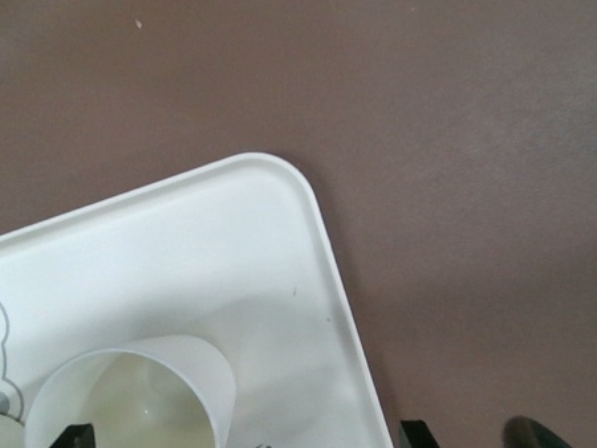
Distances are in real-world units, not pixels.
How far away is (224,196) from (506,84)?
154 millimetres

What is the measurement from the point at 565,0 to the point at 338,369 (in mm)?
217

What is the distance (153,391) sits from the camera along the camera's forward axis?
26.8cm

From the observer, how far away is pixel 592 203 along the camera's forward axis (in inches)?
10.16

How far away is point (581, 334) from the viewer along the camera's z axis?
0.841 ft

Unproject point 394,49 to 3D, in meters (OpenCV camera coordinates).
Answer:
(0.049, -0.089, 0.268)

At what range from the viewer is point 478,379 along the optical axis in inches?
10.21

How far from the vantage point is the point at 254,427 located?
26.5 centimetres

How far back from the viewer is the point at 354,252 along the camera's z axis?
0.874 feet

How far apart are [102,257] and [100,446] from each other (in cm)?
9.6

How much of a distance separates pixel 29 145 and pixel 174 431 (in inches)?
6.94

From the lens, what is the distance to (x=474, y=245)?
26.2 centimetres

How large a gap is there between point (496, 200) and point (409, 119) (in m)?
0.060

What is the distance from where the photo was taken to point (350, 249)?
0.266m

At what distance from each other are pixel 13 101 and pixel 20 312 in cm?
11.8

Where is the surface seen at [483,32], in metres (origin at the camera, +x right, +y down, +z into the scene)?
(0.093, -0.097, 0.265)

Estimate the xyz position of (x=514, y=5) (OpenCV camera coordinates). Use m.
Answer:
(0.108, -0.110, 0.264)

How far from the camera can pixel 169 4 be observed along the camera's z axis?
277mm
